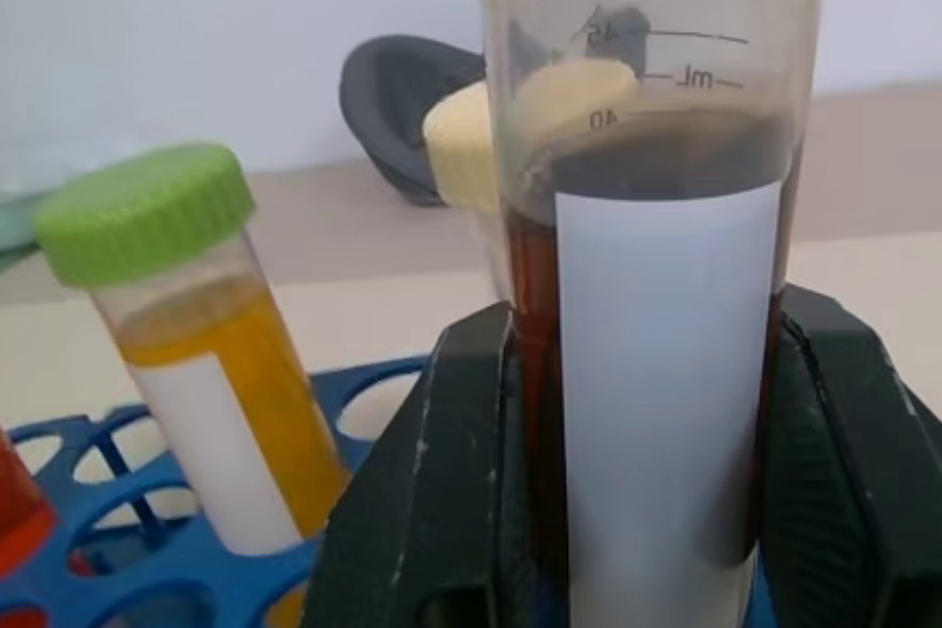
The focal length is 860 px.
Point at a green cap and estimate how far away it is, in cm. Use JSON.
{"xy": [124, 222], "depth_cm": 14.0}
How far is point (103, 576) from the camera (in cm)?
17.1
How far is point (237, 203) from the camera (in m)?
0.145
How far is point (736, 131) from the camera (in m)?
0.065
